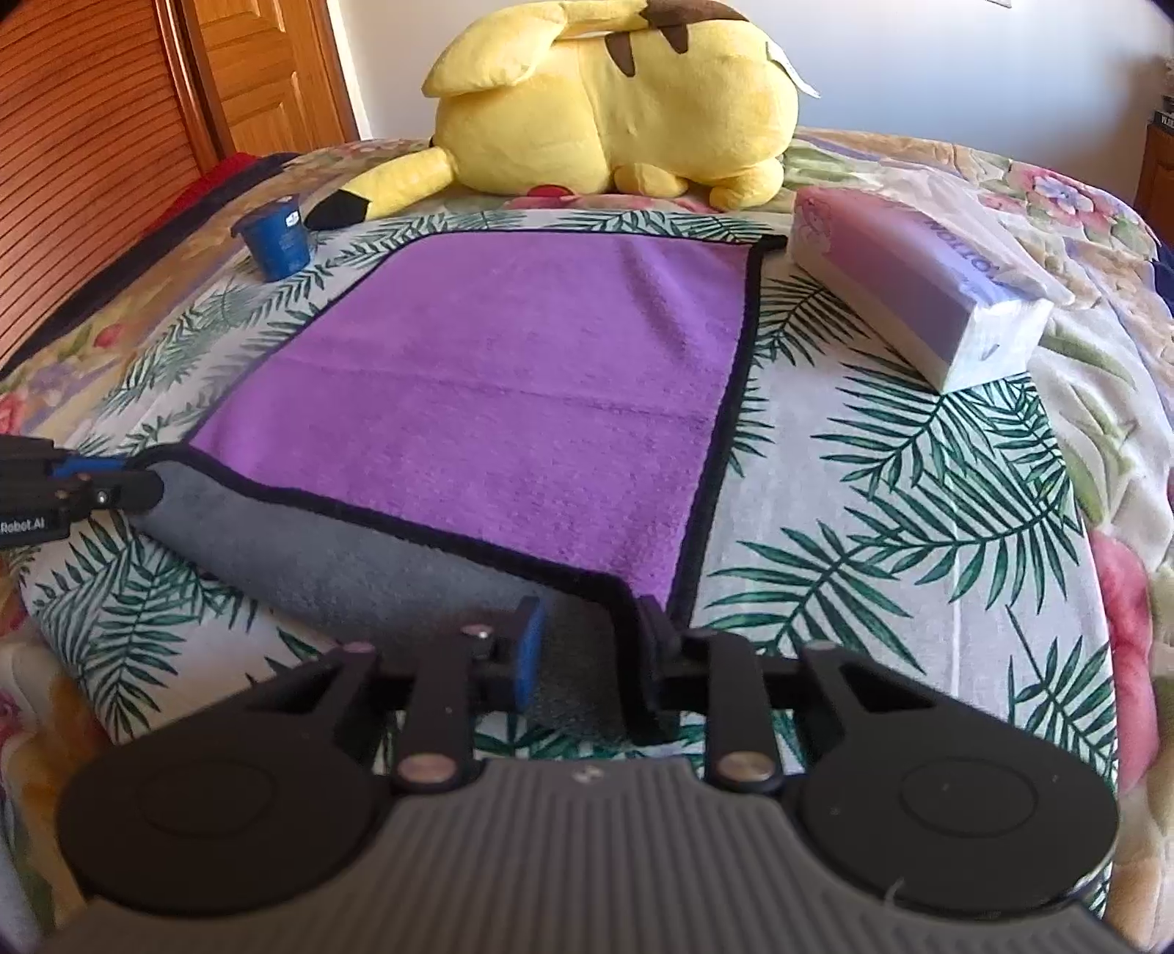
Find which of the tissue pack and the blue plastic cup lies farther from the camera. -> The blue plastic cup.
